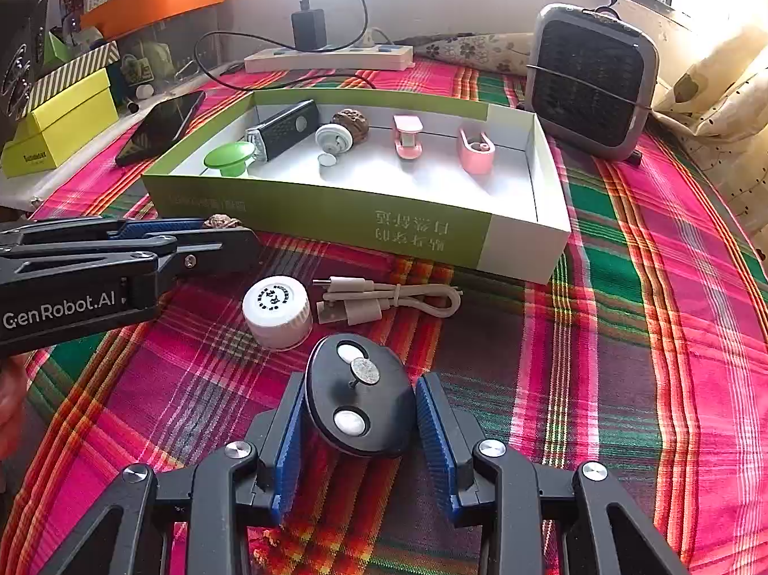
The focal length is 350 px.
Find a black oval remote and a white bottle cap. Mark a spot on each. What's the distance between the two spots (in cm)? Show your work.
Black oval remote: pixel (361, 402), depth ≈ 11.0 cm
White bottle cap: pixel (275, 305), depth ≈ 13.4 cm
Gap in the image plane ≈ 4.6 cm
Depth gap = 13.4 - 11.0 = 2.4 cm
Distance = √(gap in the image plane² + depth gap²) = √(4.6² + 2.4²) = 5.2 cm
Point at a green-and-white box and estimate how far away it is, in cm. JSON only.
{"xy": [503, 222], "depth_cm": 13.7}
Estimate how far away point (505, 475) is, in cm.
6.7
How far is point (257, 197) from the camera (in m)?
0.168
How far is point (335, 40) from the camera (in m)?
0.497
